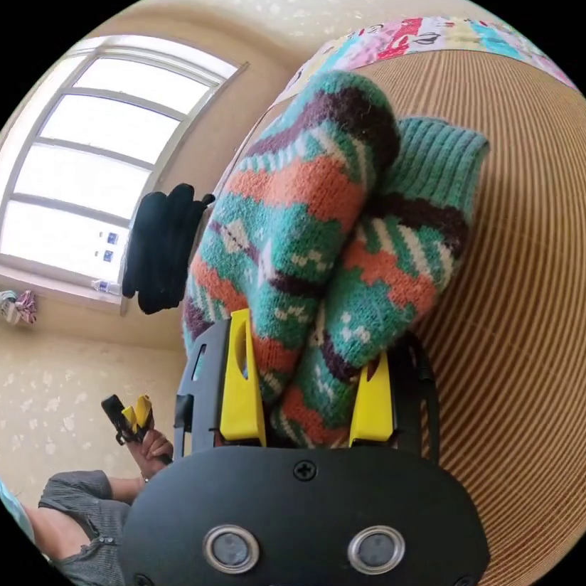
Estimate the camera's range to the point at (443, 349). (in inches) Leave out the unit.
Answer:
4.3
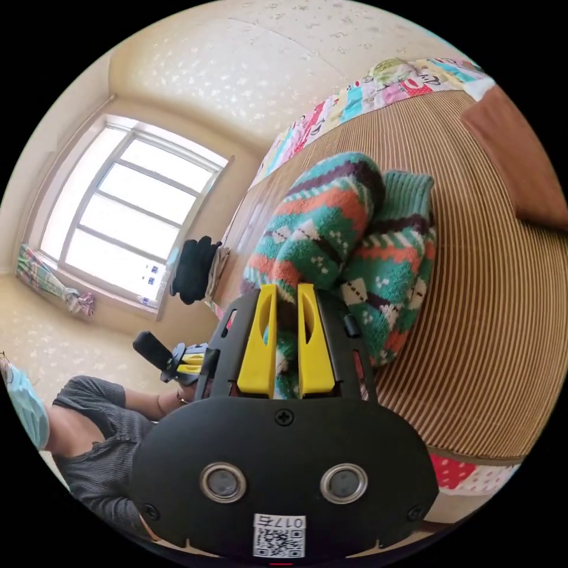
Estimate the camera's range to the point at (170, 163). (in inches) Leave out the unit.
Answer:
50.7
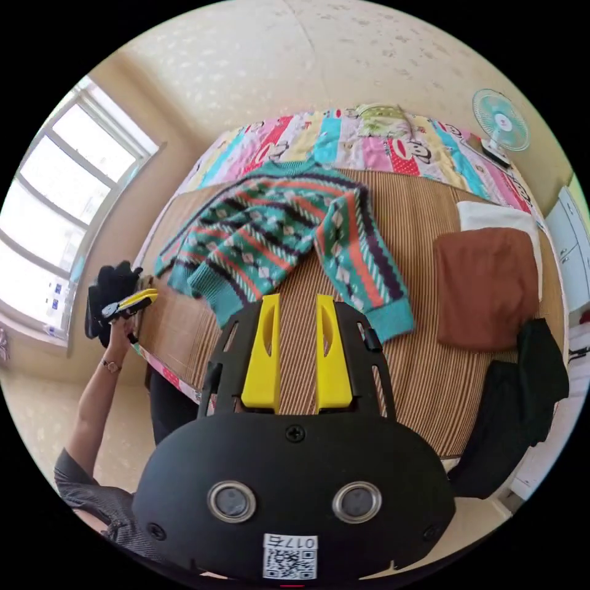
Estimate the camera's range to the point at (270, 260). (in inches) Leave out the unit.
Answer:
16.1
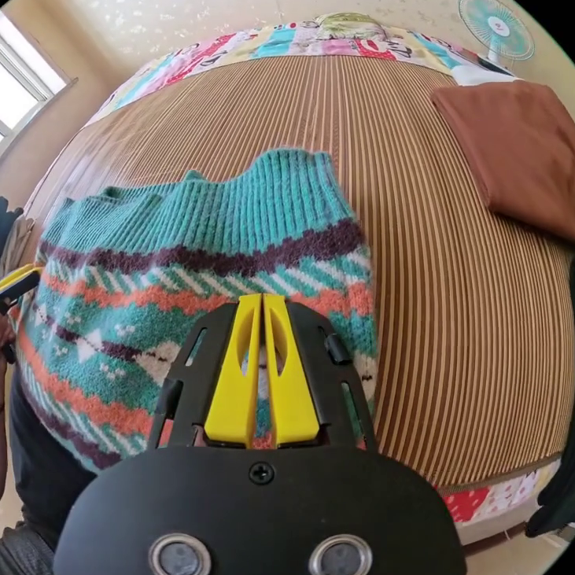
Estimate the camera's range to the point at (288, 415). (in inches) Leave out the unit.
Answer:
2.5
